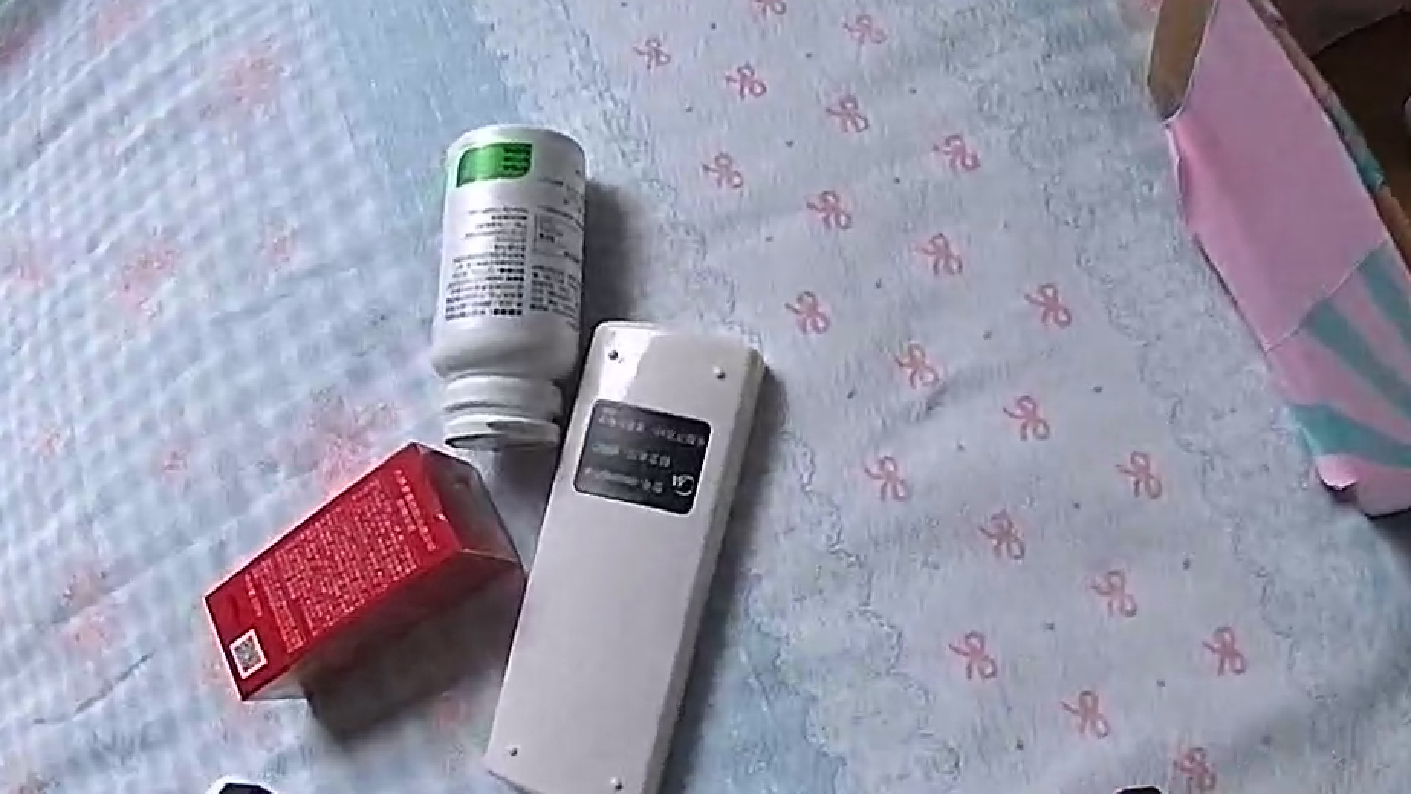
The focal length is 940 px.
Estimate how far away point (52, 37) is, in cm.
43.9
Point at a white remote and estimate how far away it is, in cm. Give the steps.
Location: (661, 416)
Opposite edges: (539, 545), (708, 588)
Apparent span = √((708 − 539)² + (588 − 545)²) = 174 px
Real span ≈ 5.5 cm
Distance = focal length × real span / apparent span = 940 × 5.5 / 174 = 29.7 cm
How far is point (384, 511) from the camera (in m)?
0.286
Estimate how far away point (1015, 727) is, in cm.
26.8
